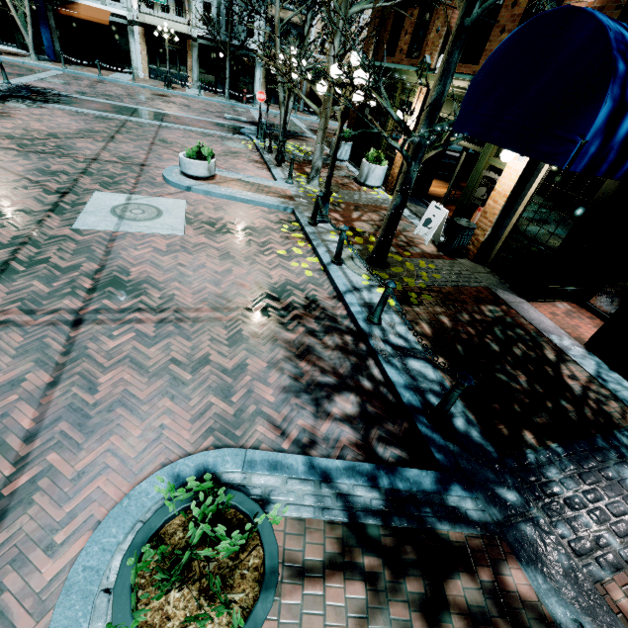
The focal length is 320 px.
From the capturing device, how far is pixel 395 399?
4.48 metres

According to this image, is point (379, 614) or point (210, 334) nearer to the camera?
point (379, 614)

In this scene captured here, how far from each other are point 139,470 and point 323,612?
2061 mm

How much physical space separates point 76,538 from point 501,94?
20.6 ft

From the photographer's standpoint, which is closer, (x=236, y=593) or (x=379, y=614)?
(x=236, y=593)

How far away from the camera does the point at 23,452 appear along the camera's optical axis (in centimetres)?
302

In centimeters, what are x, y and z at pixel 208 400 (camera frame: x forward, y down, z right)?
(387, 105, -130)

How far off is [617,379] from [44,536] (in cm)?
833

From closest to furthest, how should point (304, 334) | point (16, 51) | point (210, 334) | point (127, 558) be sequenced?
point (127, 558) < point (210, 334) < point (304, 334) < point (16, 51)

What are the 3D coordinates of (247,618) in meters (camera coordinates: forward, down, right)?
(1.96, 1.89, -0.41)

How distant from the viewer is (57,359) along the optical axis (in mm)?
3888

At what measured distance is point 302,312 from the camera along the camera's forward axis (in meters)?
5.63

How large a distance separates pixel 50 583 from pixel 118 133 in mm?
14329

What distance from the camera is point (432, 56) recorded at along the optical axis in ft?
32.1

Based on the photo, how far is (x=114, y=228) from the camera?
6.52 m

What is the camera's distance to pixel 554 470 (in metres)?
3.91

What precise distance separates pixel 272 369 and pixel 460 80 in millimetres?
9630

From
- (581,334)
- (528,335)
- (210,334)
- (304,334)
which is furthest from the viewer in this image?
(581,334)

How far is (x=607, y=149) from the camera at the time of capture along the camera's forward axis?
315cm

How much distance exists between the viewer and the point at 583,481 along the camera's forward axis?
3.88 m

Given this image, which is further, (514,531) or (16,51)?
(16,51)

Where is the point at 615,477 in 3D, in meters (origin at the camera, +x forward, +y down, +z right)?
(4.02, 2.07, 3.83)

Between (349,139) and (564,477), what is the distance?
1548 cm
